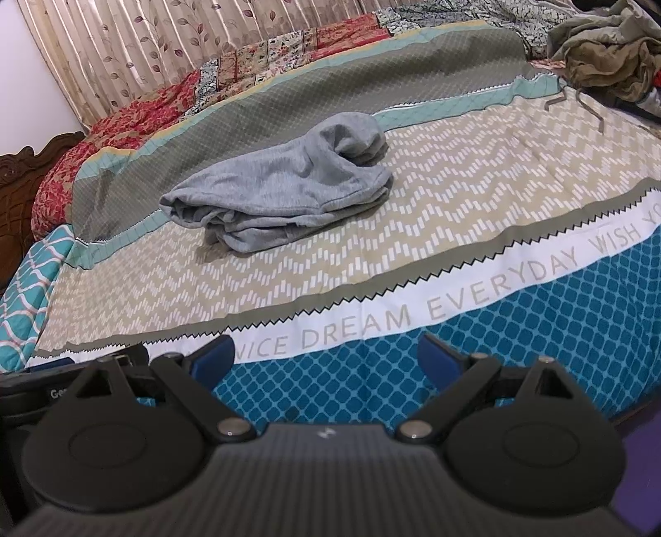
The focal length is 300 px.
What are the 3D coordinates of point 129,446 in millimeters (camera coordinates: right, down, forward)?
(-38, 35, 43)

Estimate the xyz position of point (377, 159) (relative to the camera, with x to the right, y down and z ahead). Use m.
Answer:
(0.070, -0.140, 0.388)

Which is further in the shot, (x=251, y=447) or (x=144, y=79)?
(x=144, y=79)

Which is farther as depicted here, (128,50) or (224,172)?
(128,50)

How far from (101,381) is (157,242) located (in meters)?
0.514

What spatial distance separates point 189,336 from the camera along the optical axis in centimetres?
31.1

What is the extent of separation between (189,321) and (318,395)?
197mm

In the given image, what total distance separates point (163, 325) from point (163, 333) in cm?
1.5

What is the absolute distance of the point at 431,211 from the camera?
0.281m

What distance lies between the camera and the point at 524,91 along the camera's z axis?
1.247 feet

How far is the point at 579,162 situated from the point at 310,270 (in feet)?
1.085

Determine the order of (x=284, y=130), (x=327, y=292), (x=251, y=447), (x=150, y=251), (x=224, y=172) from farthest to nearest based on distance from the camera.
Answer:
(x=284, y=130)
(x=150, y=251)
(x=224, y=172)
(x=327, y=292)
(x=251, y=447)

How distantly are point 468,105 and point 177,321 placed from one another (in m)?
0.536

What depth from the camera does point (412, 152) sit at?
37.0cm

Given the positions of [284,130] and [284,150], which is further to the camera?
[284,130]

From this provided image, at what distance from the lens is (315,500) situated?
0.124ft

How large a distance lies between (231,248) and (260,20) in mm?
1182

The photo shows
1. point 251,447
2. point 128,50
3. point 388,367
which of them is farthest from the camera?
point 128,50

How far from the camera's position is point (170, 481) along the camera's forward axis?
0.037 metres

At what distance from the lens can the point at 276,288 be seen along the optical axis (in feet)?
1.000

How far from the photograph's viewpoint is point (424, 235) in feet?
0.871

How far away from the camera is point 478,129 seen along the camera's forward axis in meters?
0.356

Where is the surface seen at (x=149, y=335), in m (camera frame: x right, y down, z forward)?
(-0.222, 0.089, 0.337)
